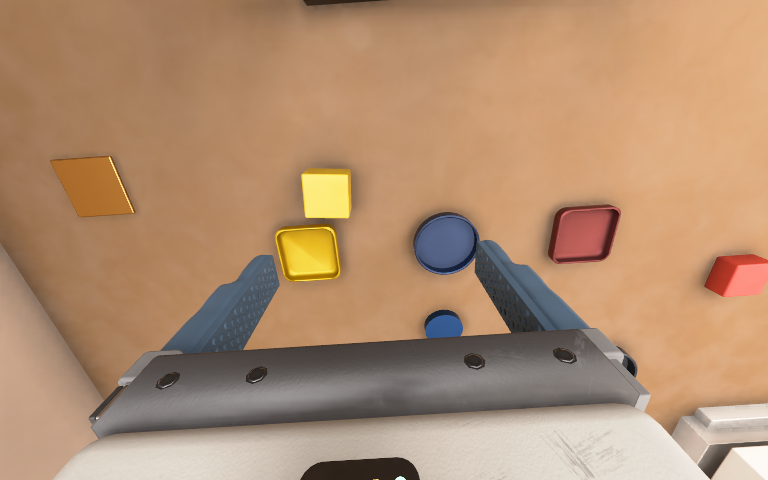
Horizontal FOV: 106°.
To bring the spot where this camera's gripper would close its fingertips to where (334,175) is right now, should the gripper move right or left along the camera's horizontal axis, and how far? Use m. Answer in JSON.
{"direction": "left", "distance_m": 0.037}

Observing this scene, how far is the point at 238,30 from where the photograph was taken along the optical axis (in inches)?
8.98

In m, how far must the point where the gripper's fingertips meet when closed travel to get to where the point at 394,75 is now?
0.170

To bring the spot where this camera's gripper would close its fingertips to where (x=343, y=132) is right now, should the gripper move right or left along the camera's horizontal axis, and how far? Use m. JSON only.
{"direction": "left", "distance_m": 0.031}

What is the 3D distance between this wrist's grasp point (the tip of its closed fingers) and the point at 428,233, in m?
0.145

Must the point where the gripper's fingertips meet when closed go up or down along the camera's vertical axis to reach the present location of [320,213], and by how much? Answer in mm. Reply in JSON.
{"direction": "up", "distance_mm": 37}

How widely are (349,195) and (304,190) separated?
39 mm

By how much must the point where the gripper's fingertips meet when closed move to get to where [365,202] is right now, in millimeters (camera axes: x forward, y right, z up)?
(123, -14, 50)

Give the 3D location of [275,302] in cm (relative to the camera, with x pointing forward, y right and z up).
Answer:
(33.2, -12.3, -7.1)

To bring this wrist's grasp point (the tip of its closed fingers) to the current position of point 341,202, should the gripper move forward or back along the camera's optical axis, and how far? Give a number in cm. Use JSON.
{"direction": "forward", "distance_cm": 9.4}

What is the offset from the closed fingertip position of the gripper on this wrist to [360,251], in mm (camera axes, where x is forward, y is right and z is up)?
(145, -20, 1)

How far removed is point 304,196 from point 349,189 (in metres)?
0.040

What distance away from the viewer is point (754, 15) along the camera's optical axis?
9.13 inches

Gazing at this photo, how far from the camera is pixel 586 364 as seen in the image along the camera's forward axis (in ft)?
0.211

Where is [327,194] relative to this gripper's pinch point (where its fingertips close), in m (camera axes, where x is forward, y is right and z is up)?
(0.091, -0.045, 0.053)

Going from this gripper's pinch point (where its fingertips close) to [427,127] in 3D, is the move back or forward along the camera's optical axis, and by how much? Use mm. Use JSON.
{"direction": "forward", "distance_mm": 97}

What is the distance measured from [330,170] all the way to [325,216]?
0.136 ft

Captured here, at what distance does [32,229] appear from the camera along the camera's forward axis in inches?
11.42

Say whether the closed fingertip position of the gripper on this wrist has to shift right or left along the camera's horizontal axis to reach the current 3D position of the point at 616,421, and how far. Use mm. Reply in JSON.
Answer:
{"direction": "right", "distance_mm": 46}

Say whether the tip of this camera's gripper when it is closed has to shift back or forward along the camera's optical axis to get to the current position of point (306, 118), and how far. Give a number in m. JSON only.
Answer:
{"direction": "forward", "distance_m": 0.091}
